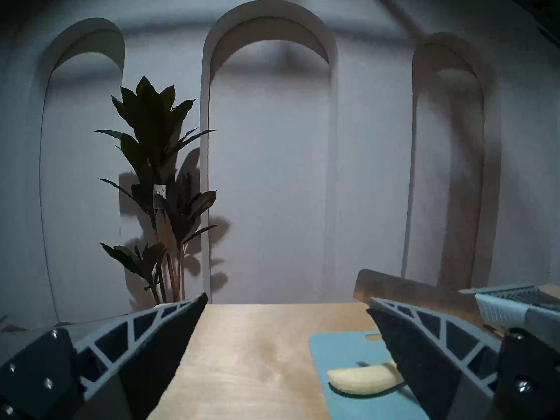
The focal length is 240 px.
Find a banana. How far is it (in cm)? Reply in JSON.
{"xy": [362, 381], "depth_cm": 29.4}
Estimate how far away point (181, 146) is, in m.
1.19
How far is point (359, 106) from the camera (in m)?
1.41
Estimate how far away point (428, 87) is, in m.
1.62
